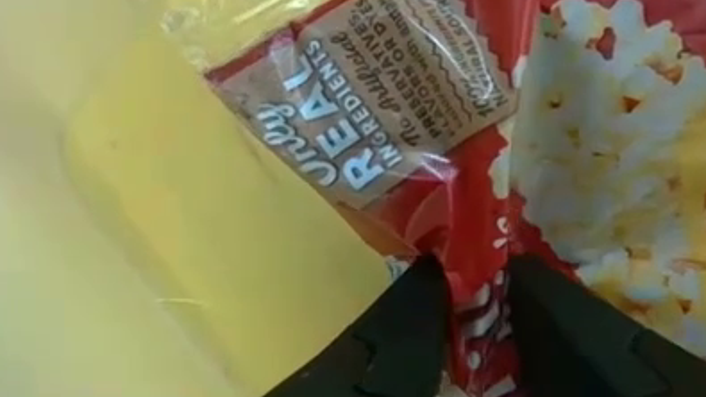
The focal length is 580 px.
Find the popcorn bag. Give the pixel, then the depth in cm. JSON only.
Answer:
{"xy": [481, 267], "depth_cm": 8.9}

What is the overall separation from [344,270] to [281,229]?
17 mm

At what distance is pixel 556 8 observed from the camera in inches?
3.30

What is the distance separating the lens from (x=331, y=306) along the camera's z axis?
131 mm

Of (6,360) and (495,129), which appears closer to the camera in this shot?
(495,129)

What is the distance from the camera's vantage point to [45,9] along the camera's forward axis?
0.158 m

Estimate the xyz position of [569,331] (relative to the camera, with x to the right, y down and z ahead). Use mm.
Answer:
(28, 17, 72)

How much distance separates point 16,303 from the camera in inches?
6.67

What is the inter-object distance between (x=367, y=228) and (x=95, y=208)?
0.286ft

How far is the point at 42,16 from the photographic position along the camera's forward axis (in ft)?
0.521

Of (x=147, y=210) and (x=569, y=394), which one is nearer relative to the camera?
(x=569, y=394)

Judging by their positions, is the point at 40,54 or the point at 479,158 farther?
the point at 40,54

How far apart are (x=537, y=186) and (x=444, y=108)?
0.79 inches

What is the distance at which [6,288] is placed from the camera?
17.1 cm

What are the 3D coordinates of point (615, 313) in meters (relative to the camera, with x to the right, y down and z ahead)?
(0.036, 0.016, 0.075)

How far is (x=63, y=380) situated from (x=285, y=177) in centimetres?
8.6

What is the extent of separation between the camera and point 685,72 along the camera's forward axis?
8.1cm

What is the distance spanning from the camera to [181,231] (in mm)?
146

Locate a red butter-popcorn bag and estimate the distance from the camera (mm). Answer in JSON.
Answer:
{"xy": [669, 174], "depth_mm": 85}
